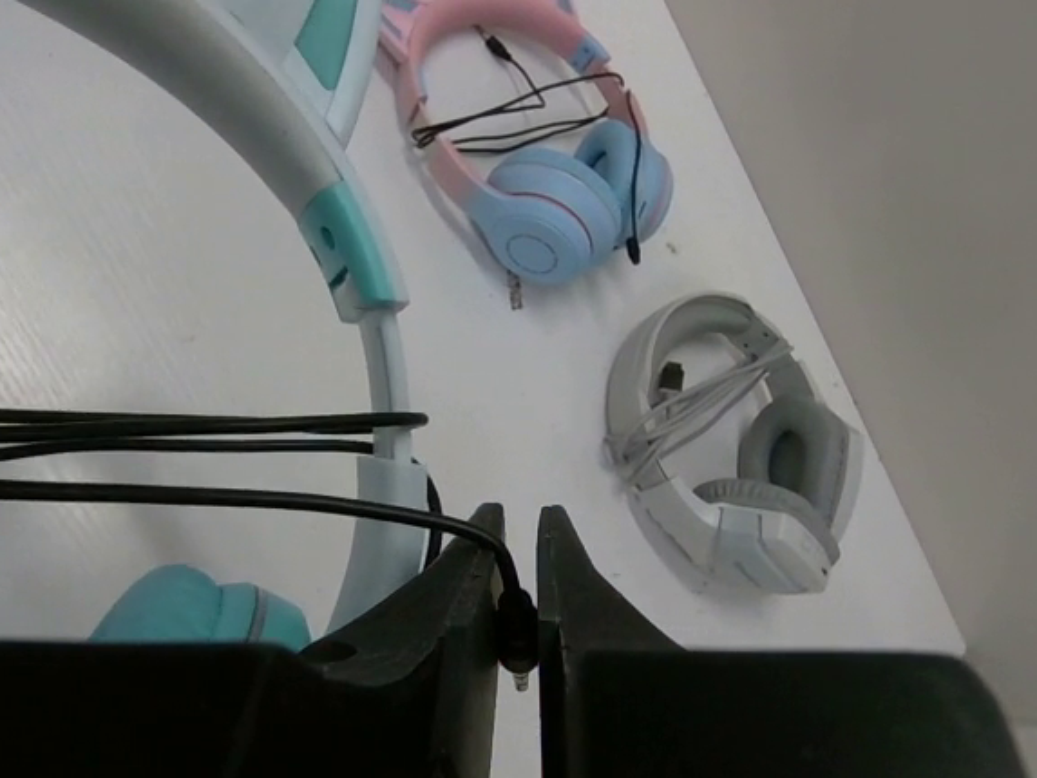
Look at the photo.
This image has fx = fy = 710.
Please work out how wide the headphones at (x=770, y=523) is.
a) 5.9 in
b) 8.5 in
b)
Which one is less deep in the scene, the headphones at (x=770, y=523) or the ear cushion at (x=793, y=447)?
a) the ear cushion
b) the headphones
b)
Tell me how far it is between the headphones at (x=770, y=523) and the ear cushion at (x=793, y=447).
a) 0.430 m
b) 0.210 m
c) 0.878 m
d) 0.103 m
d)
